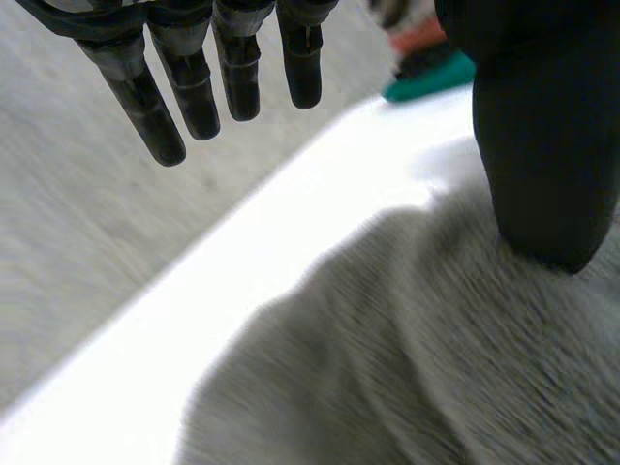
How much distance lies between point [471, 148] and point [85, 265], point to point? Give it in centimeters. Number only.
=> 58.6
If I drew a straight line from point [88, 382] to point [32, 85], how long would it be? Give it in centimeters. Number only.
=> 44.2
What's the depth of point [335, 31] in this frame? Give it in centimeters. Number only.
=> 94.2
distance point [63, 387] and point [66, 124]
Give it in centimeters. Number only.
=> 39.0
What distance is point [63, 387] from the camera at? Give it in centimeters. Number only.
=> 49.7
